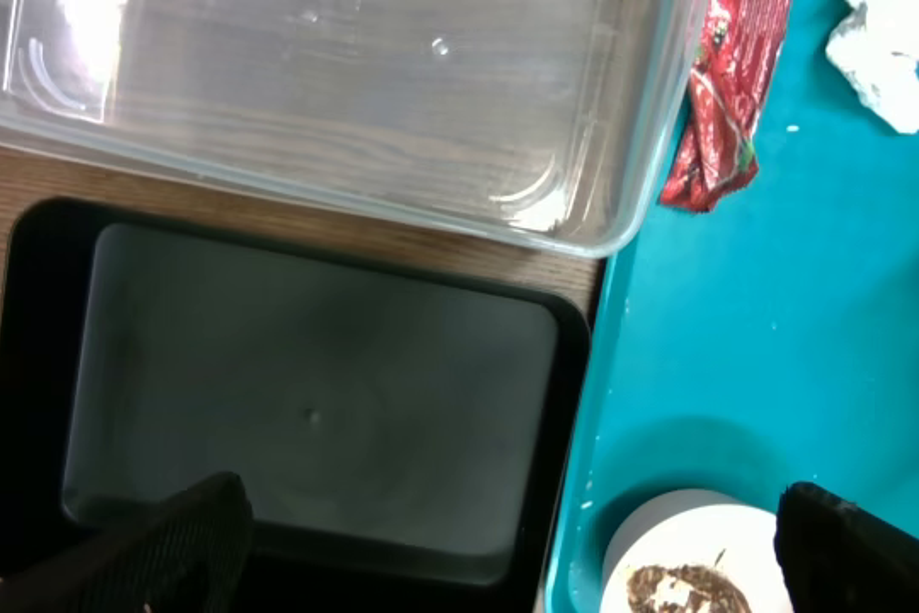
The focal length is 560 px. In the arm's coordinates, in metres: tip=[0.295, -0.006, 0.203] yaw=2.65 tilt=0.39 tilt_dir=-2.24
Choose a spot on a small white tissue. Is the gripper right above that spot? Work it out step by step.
Small white tissue: at (897, 33)
Going straight down, the gripper lands at: (486, 339)
Gap right in the picture ≈ 0.202 m
Gap up in the picture ≈ 0.157 m
Picture right, in the arm's axes = (cos(yaw), sin(yaw)) = (cos(2.65), sin(2.65)) = (-0.882, 0.472)
Picture up, in the arm's axes = (-sin(yaw), cos(yaw)) = (-0.472, -0.882)
Move = gap right × picture right + gap up × picture up = 0.202 × (-0.882, 0.472) + 0.157 × (-0.472, -0.882) = (-0.252, -0.043) m
Target = tip + move = (0.295, -0.006) + (-0.252, -0.043) = (0.043, -0.049) m
Distance to move = √((-0.252)² + (-0.043)²) = 0.256 m
Lined up (within 0.02 m)? 0.256 ≥ 0.02, so no
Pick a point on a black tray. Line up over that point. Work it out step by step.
Black tray: at (365, 382)
Going straight down, the gripper lands at: (486, 339)
Gap right in the picture ≈ -0.066 m
Gap up in the picture ≈ -0.024 m
Picture right, in the arm's axes = (cos(yaw), sin(yaw)) = (cos(2.65), sin(2.65)) = (-0.882, 0.472)
Picture up, in the arm's axes = (-sin(yaw), cos(yaw)) = (-0.472, -0.882)
Move = gap right × picture right + gap up × picture up = -0.066 × (-0.882, 0.472) + (-0.024) × (-0.472, -0.882) = (0.070, -0.010) m
Target = tip + move = (0.295, -0.006) + (0.070, -0.010) = (0.365, -0.016) m
Distance to move = √(0.070² + (-0.010)²) = 0.071 m
Already lined up (within 0.02 m)? 0.071 ≥ 0.02, so no
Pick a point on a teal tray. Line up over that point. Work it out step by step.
Teal tray: at (817, 332)
Going straight down, the gripper lands at: (486, 339)
Gap right in the picture ≈ 0.189 m
Gap up in the picture ≈ 0.003 m
Picture right, in the arm's axes = (cos(yaw), sin(yaw)) = (cos(2.65), sin(2.65)) = (-0.882, 0.472)
Picture up, in the arm's axes = (-sin(yaw), cos(yaw)) = (-0.472, -0.882)
Move = gap right × picture right + gap up × picture up = 0.189 × (-0.882, 0.472) + 0.003 × (-0.472, -0.882) = (-0.168, 0.087) m
Target = tip + move = (0.295, -0.006) + (-0.168, 0.087) = (0.127, 0.081) m
Distance to move = √((-0.168)² + 0.087²) = 0.189 m
Already lined up (within 0.02 m)? 0.189 ≥ 0.02, so no
